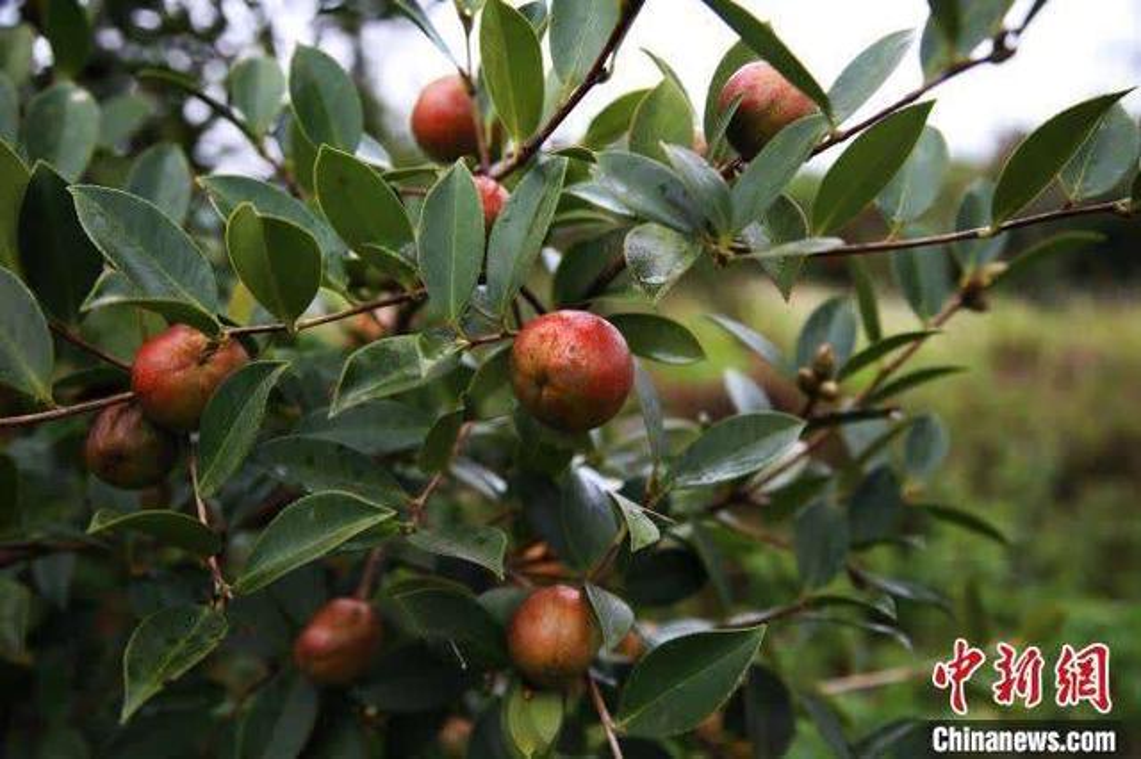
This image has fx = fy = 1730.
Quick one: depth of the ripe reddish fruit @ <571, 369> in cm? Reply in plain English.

The ripe reddish fruit @ <571, 369> lies at roughly 48.9cm from the camera.

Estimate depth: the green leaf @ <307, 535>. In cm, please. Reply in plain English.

In camera coordinates, the green leaf @ <307, 535> has a depth of 49.4cm.

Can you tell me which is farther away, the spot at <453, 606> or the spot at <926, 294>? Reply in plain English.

Of the two, the spot at <453, 606> and the spot at <926, 294>, the farther is the spot at <926, 294>.

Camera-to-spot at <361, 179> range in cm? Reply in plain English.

The distance between the lens and the spot at <361, 179> is 50.6cm.

